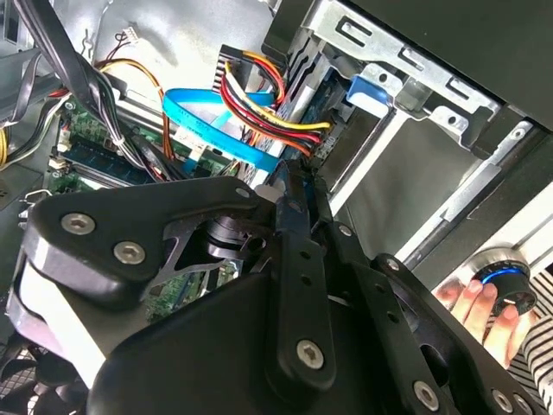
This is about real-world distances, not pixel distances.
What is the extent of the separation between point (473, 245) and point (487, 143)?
50 millimetres

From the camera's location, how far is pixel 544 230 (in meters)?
0.376

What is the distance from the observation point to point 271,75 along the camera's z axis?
0.618 feet

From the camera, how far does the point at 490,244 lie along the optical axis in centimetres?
38.7

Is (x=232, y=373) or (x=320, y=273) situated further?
(x=320, y=273)

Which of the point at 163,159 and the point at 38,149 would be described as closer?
the point at 163,159

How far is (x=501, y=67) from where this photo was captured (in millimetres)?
116

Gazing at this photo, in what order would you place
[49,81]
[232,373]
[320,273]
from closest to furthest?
1. [232,373]
2. [320,273]
3. [49,81]

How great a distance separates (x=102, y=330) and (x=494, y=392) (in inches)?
3.41

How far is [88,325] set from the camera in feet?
0.202

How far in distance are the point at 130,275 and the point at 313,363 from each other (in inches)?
1.50

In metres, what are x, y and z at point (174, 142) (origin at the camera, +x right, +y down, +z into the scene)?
(-0.078, -0.050, 0.269)

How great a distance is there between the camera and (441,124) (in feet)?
0.471

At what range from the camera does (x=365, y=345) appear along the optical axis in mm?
79

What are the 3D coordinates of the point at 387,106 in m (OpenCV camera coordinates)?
(0.044, -0.039, 0.134)

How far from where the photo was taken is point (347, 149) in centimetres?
15.6

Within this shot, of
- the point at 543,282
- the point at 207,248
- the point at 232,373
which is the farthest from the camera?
the point at 543,282

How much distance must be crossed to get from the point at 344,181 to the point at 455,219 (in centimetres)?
5.3

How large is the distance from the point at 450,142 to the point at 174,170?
0.182m

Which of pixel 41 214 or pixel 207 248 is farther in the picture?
pixel 207 248

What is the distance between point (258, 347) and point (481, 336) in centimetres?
39.5

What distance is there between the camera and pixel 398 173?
0.241 m

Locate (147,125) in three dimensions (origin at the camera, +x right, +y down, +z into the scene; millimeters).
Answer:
(-112, -70, 300)
